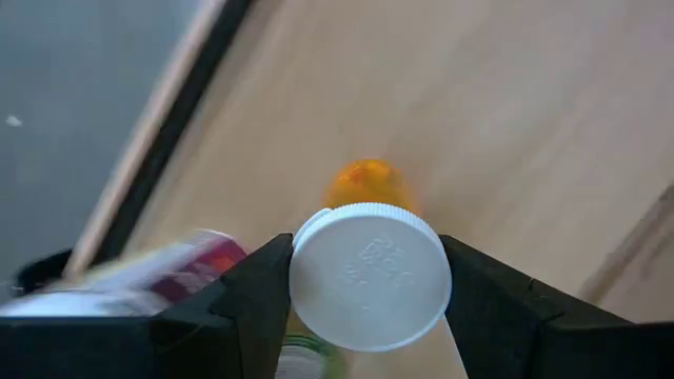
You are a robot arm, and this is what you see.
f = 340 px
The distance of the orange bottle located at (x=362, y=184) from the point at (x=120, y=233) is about 135mm.
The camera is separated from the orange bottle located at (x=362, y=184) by 161mm.
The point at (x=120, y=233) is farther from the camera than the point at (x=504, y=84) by 27mm.
